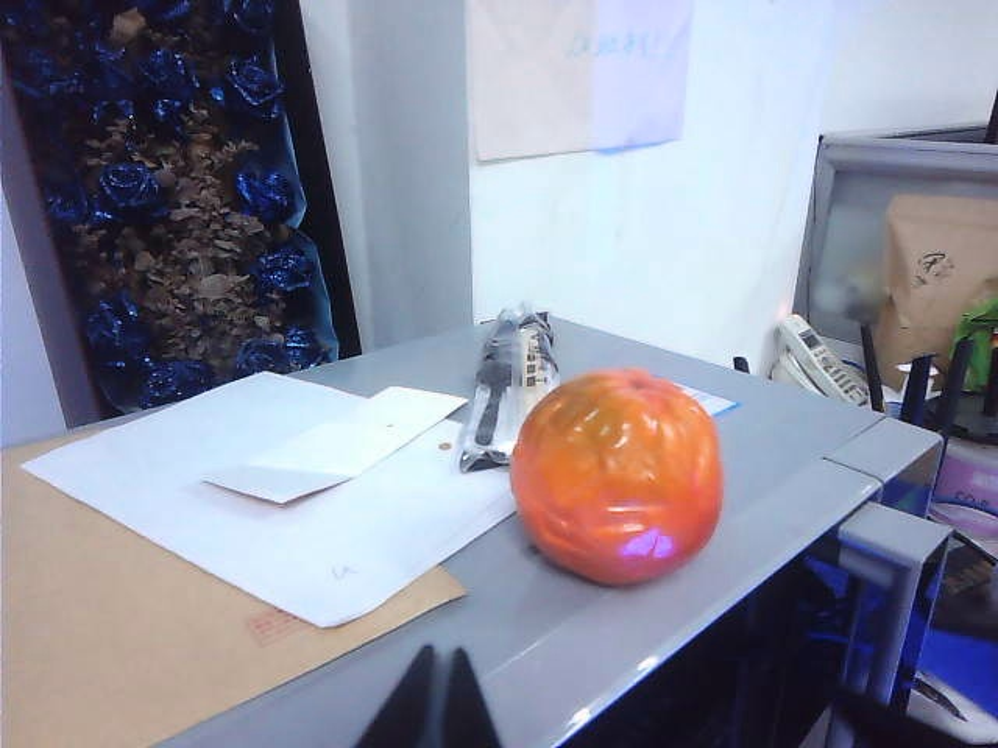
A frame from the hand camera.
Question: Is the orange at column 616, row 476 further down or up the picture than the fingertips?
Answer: Up.

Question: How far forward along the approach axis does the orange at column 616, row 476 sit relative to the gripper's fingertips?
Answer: 122 millimeters.

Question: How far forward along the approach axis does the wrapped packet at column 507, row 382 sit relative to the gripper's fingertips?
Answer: 305 millimeters.

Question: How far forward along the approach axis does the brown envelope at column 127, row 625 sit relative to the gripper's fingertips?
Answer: 102 millimeters.

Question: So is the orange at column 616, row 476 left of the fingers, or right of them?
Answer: Right.

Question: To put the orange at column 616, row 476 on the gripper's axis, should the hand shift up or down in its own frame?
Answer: Down.

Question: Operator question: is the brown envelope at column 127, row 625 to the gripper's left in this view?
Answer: Yes.

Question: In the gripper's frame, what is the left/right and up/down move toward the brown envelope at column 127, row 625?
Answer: Left: 121 millimeters, then down: 110 millimeters.

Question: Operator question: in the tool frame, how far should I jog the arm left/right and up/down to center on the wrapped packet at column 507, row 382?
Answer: Right: 3 millimeters, then down: 130 millimeters.

